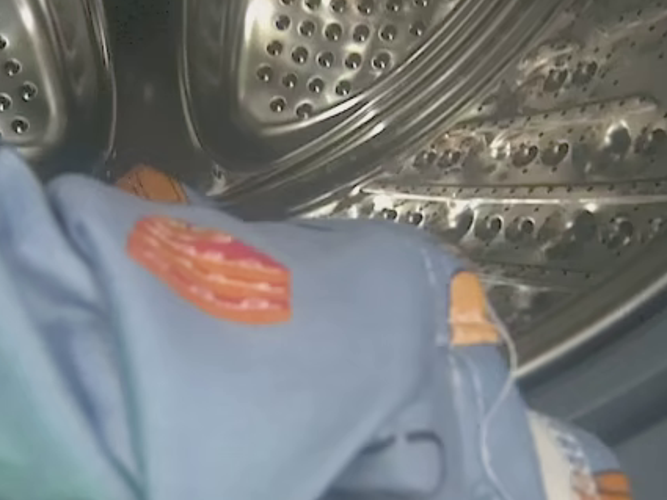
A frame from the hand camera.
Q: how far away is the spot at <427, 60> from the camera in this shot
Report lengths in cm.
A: It's roughly 41.2 centimetres from the lens.
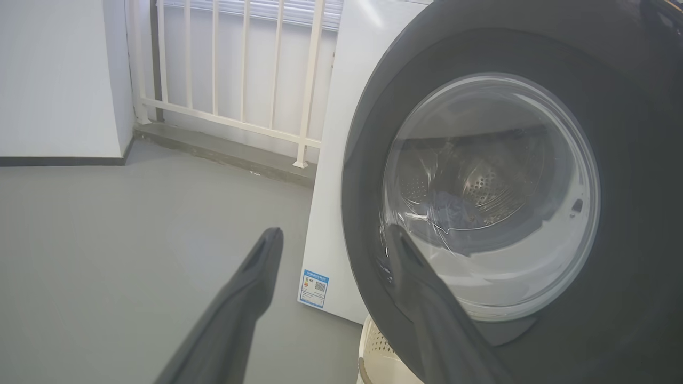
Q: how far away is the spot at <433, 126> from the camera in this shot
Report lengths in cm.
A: It's roughly 46.4 centimetres from the lens.
